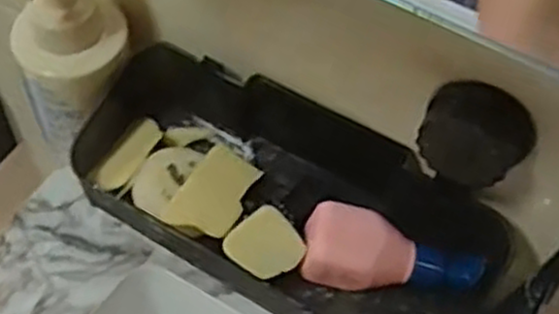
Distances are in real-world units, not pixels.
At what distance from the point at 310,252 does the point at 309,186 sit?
66 millimetres

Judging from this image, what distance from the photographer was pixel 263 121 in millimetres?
563

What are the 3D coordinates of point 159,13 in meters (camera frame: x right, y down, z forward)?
(-0.079, -0.095, 0.510)

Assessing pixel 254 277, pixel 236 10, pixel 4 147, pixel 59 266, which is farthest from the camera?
pixel 4 147

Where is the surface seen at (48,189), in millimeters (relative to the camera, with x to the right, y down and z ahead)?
(-179, 25, 588)

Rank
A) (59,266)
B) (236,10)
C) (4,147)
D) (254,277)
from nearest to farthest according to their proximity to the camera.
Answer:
(254,277) → (236,10) → (59,266) → (4,147)

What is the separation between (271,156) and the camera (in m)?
0.547

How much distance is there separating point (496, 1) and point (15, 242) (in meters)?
0.375

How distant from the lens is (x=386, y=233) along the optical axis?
0.467 m

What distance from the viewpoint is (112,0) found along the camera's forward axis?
20.77 inches

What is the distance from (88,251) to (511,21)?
1.106 ft

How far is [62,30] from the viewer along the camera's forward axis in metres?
0.485

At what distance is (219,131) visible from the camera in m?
0.547

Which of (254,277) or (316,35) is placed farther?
(316,35)

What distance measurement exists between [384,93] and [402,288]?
13.5 centimetres

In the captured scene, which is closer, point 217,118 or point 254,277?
point 254,277

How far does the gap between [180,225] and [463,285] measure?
6.83 inches

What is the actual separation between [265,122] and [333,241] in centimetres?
13.3

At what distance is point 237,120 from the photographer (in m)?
0.560

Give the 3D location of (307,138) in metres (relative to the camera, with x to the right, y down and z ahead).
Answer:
(0.020, -0.014, 0.574)

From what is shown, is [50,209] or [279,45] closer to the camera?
[279,45]

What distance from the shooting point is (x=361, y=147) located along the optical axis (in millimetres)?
582

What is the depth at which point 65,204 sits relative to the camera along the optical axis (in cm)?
59.4
